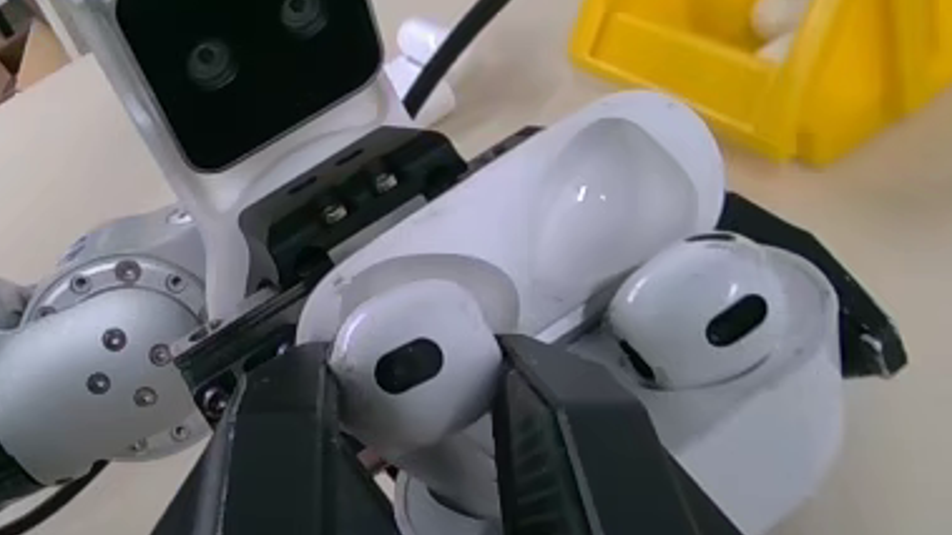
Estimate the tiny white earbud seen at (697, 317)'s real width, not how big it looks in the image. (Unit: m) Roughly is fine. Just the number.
0.02

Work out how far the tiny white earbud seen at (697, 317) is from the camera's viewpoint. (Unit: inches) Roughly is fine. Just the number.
5

